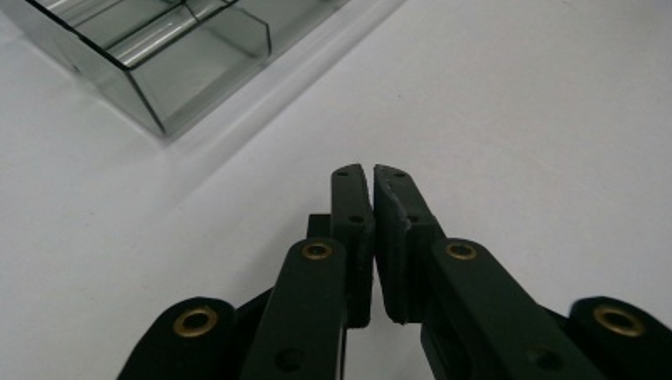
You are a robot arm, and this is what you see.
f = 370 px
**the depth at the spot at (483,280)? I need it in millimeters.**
65 mm

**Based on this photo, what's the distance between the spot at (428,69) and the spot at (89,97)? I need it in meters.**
0.162 m

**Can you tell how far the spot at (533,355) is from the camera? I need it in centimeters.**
5.0 cm

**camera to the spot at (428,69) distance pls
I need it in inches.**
7.2 in

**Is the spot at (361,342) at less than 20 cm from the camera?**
yes

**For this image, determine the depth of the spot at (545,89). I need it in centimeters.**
17.9 cm

